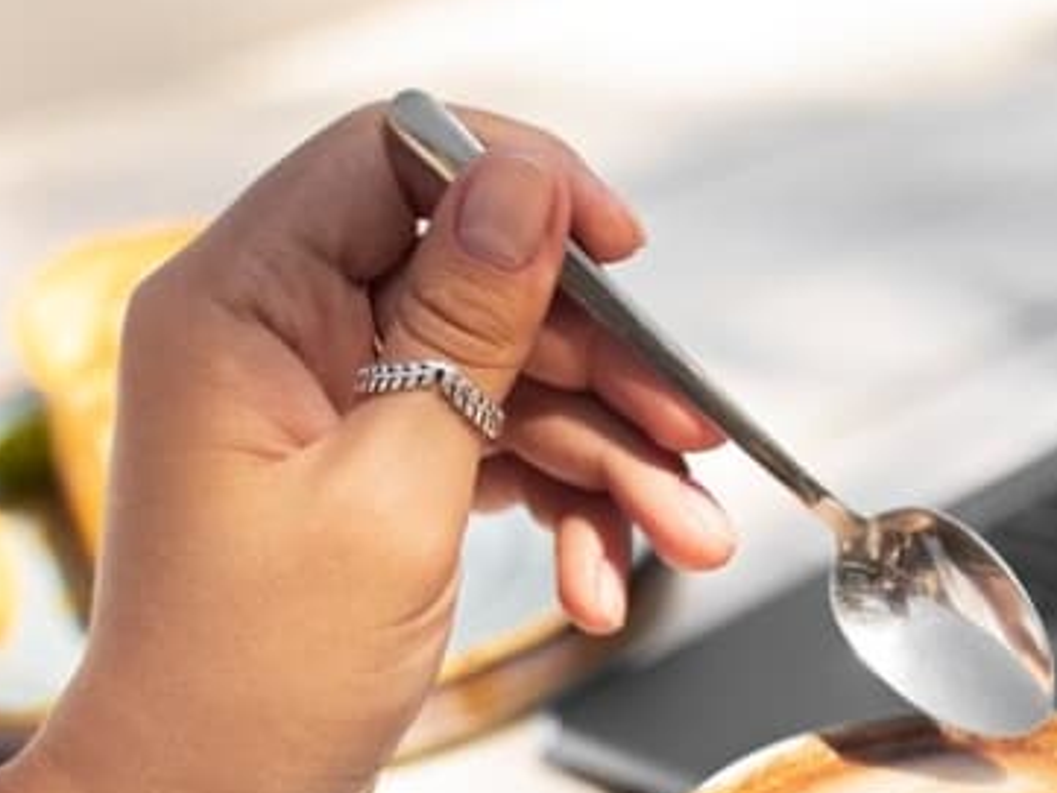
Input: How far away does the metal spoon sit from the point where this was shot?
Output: ~0.731 m
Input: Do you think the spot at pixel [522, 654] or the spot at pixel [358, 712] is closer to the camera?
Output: the spot at pixel [358, 712]
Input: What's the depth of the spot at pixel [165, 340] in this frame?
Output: ~0.662 m
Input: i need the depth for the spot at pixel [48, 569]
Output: ~0.848 m
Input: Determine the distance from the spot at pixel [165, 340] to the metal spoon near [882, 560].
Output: ~0.139 m
